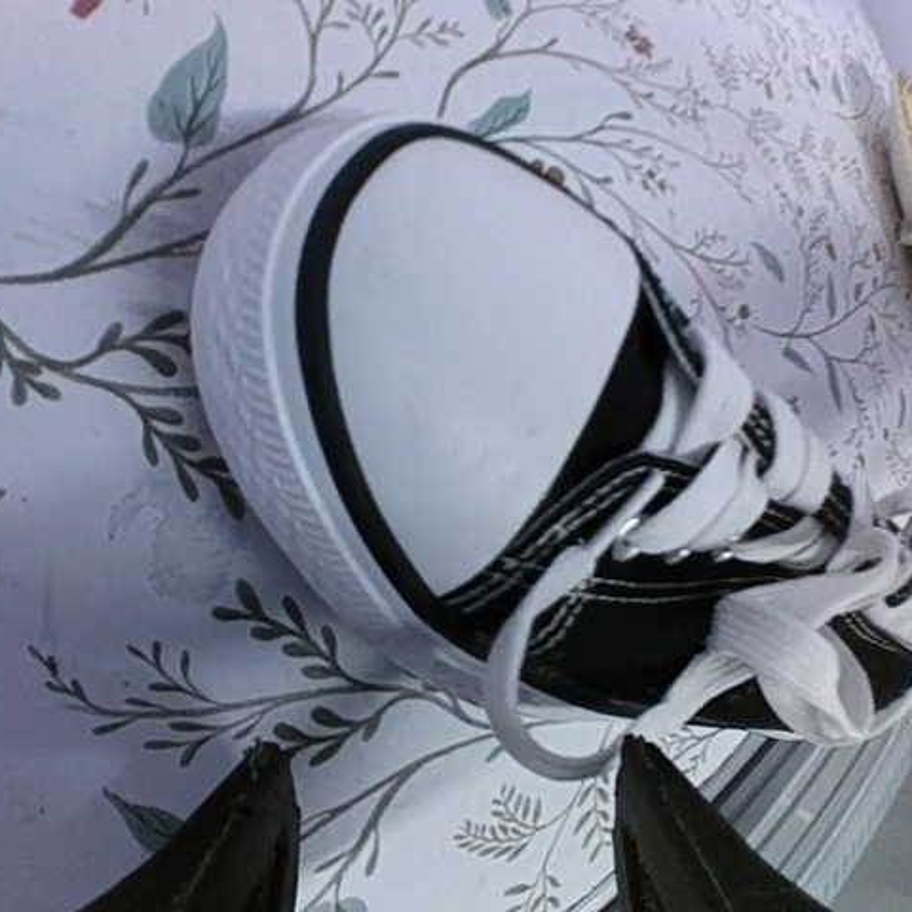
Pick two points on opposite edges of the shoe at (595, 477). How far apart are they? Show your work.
Real size ~ 7.6 cm
Endpoints: (435, 683), (708, 332)
Apparent size = sqrt((708 - 435)**2 + (683 - 332)**2) = 445 px
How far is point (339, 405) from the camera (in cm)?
7.9
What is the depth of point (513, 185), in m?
0.092
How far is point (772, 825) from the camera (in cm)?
20.9
